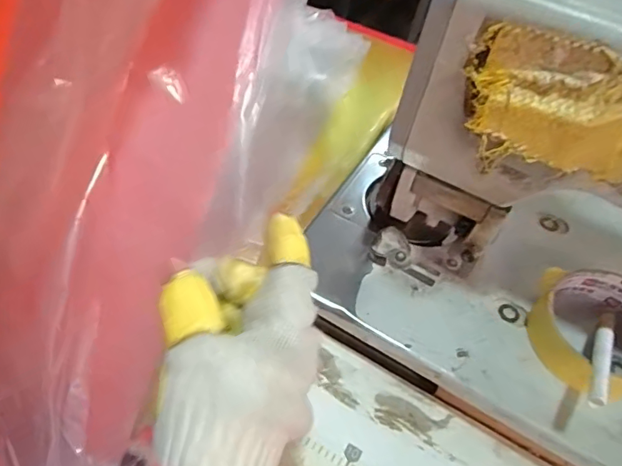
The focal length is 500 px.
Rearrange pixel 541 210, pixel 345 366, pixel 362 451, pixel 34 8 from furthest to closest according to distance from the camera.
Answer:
pixel 541 210 → pixel 345 366 → pixel 362 451 → pixel 34 8

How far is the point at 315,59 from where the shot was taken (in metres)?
0.54

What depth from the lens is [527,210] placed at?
0.42 m

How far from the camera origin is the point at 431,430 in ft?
1.18

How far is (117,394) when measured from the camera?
1.044ft

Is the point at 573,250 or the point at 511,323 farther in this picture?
the point at 573,250

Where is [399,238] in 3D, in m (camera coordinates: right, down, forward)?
(0.066, 0.005, 0.389)

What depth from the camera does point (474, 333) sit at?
1.151 feet

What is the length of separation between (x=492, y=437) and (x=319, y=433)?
0.12 metres

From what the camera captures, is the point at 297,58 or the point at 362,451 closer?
the point at 362,451

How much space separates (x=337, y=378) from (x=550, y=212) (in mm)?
219

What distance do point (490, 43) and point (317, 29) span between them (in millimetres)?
354

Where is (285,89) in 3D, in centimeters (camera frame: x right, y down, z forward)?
(-2.7, -14.2, 50.7)

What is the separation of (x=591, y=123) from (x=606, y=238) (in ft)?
0.72

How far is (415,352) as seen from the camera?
33.8 centimetres

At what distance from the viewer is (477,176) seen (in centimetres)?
30.0

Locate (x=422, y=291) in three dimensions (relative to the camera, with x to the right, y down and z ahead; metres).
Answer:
(0.079, 0.043, 0.368)

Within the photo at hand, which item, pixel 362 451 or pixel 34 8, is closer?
pixel 34 8

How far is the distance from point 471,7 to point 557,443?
0.26m

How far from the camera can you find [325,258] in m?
0.37

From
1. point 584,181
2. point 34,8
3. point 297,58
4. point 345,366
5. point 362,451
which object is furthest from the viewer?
point 297,58

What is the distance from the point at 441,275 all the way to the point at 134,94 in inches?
9.63

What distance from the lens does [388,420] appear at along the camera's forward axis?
0.36 m
